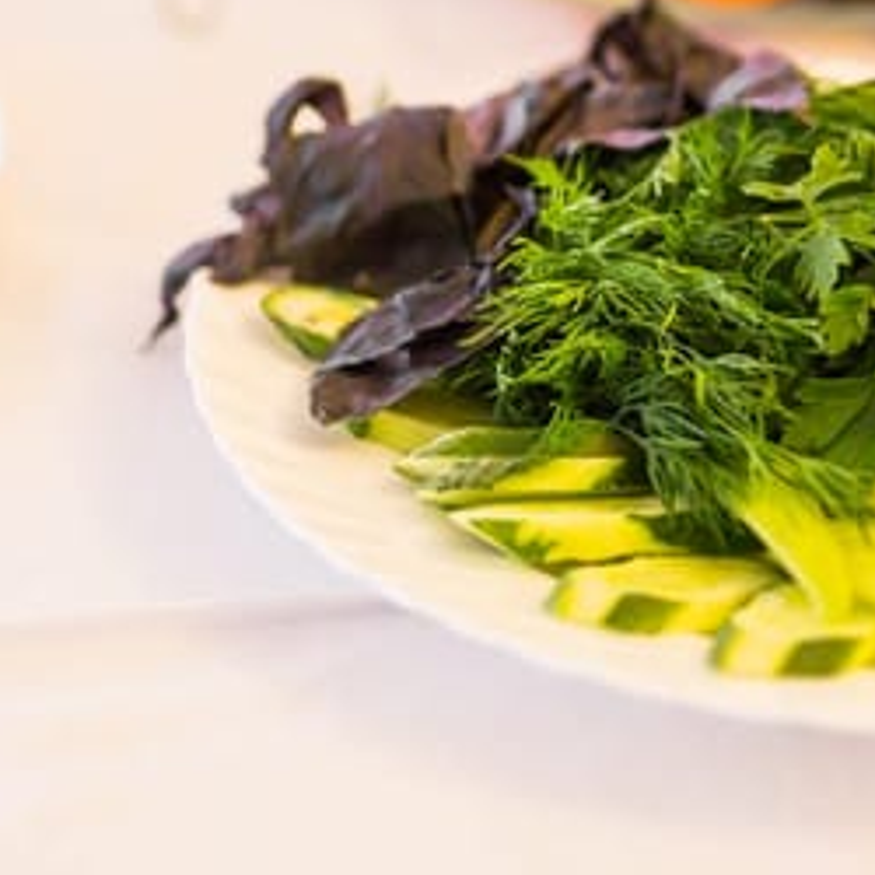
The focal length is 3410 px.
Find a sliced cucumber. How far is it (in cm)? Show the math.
Position in the image: (519, 467)
Edge pixels: (400, 467), (635, 467)
Size in the image = 635 - 400 = 235 px
True size ~ 4.8 cm
Distance = focal length * true size / size in the image = 3410 * 4.8 / 235 = 69.7 cm
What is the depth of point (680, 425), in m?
0.696
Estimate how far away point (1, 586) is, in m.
0.744
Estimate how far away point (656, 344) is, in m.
0.711
